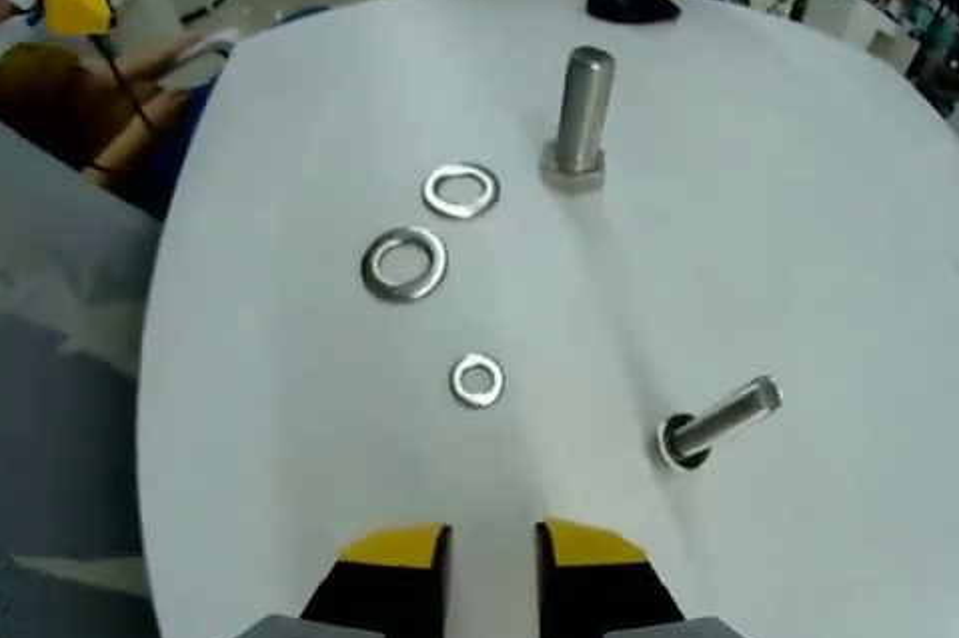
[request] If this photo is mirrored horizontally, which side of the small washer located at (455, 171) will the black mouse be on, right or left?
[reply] Left
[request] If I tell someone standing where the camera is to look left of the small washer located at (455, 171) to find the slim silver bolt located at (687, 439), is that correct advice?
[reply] No
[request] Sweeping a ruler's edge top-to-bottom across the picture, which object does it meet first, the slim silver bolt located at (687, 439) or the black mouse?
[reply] The black mouse
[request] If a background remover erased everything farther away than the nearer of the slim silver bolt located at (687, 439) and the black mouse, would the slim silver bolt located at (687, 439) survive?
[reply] Yes
